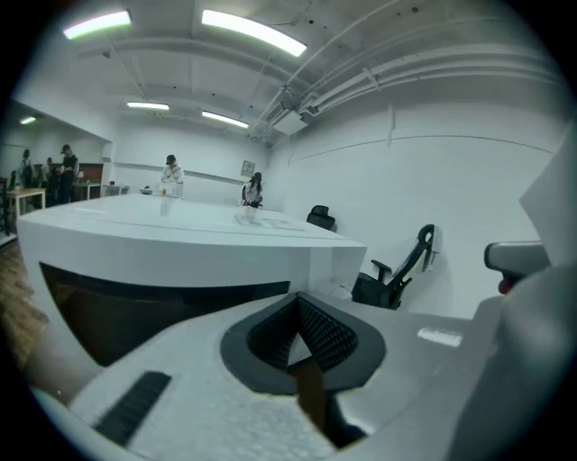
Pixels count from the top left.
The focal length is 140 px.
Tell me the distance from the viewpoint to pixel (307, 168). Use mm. Around 2741 mm
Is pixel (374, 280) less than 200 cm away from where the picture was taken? Yes
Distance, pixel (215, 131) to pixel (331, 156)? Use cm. Around 404.4 cm
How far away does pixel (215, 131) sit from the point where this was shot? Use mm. Around 3613 mm
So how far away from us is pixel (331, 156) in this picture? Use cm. Around 219.3 cm
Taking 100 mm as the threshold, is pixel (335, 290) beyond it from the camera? Yes
